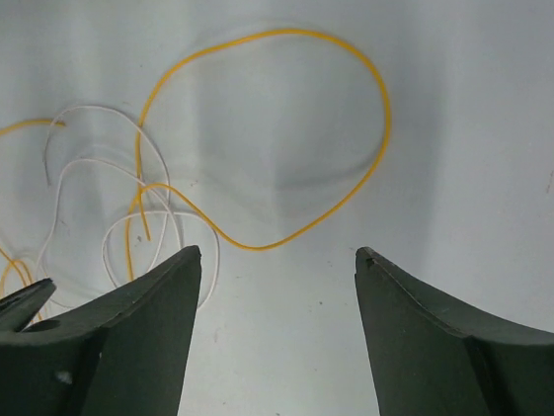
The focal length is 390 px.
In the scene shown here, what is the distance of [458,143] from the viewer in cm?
17.2

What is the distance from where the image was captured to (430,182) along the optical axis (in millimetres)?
180

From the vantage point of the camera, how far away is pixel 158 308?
98mm

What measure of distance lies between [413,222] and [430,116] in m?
0.05

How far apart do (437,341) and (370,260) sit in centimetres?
5.5

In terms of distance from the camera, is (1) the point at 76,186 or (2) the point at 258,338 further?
(1) the point at 76,186

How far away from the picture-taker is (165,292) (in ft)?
0.34

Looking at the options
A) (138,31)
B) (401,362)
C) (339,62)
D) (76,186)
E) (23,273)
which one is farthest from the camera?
(23,273)

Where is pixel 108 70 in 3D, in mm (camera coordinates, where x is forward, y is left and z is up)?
(233, 102, 83)

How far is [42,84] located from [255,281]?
19.2 centimetres

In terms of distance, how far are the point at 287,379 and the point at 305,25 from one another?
0.656 ft

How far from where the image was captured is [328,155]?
19.5 centimetres

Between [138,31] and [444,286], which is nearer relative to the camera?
[444,286]

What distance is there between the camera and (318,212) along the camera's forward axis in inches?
8.02

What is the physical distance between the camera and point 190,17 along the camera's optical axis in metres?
0.21

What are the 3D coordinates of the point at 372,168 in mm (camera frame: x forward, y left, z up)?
(188, -47, 19)

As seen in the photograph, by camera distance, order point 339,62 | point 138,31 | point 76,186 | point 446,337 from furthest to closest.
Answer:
point 76,186 > point 138,31 > point 339,62 > point 446,337

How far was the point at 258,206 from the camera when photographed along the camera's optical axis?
21.6 centimetres

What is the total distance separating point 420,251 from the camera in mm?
189

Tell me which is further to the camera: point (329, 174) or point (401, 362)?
point (329, 174)

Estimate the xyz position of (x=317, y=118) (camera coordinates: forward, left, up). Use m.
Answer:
(0.193, -0.020, 0.045)

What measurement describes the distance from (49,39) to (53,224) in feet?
0.42

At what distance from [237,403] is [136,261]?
0.382 ft
